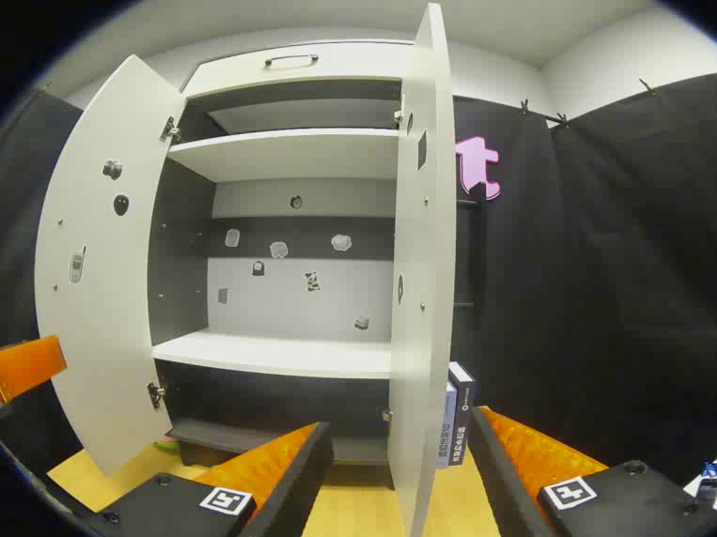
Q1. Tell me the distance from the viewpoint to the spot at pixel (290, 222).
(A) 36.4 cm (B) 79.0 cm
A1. B

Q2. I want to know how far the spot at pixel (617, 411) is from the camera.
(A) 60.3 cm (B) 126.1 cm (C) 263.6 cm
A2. A

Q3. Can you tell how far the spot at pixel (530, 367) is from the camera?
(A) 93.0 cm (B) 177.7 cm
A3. A

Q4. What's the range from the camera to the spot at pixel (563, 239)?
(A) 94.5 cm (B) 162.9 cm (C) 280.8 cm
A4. A

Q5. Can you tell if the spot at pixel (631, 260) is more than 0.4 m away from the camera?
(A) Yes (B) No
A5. A

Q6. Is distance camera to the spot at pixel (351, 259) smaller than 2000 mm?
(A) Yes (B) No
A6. A

